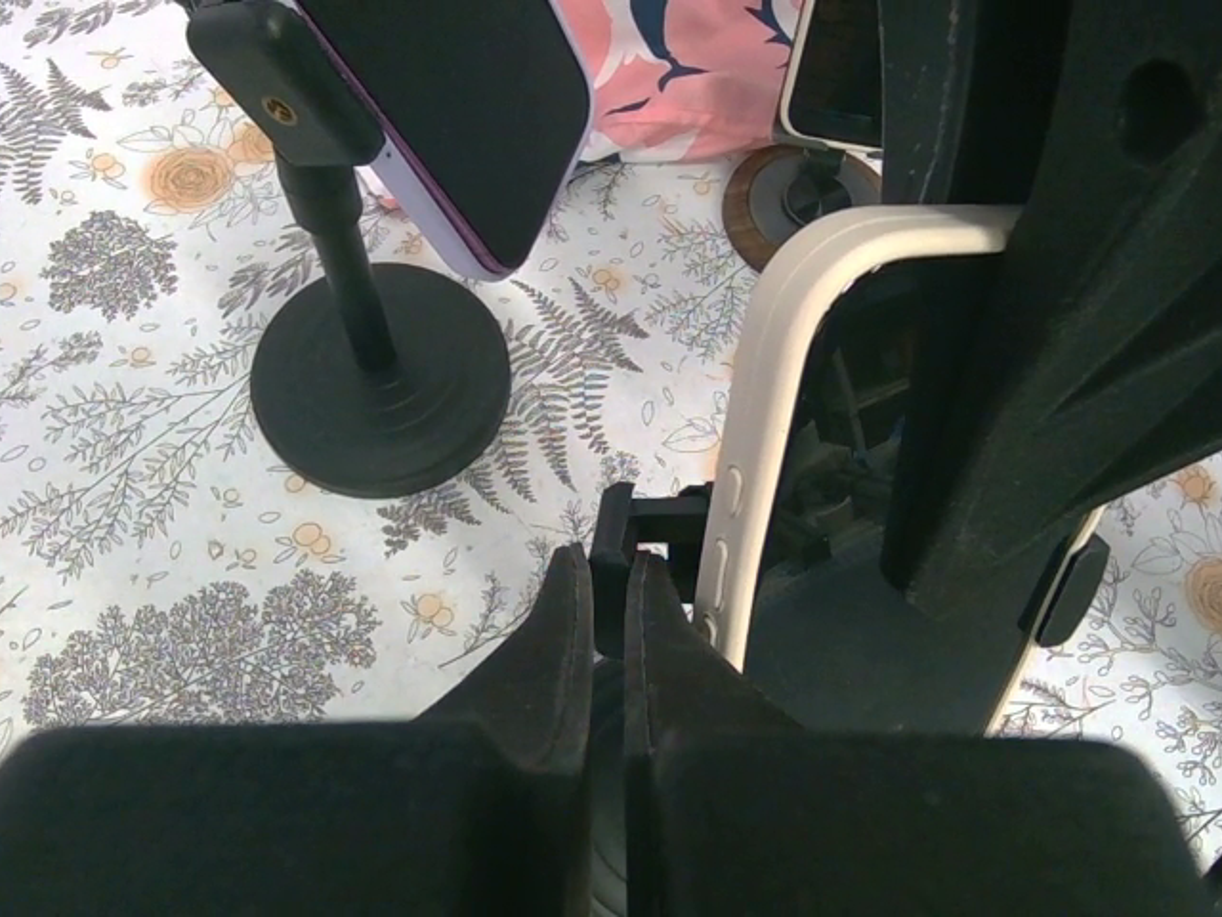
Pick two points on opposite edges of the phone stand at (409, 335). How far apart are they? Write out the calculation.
Actual span ≈ 10.2 cm
Edge pixels: (273, 319), (506, 347)
Span in the image = √((506 − 273)² + (347 − 319)²) = 235 px
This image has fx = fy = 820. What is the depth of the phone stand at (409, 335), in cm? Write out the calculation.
Depth = focal length × actual span / span in the image = 820 × 10.2 / 235 = 35.6 cm
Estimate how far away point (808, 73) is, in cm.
34.2
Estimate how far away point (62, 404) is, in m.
0.352
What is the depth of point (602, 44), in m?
0.416
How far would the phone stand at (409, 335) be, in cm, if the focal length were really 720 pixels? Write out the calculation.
Depth = focal length × actual span / span in the image = 720 × 10.2 / 235 = 31.3 cm
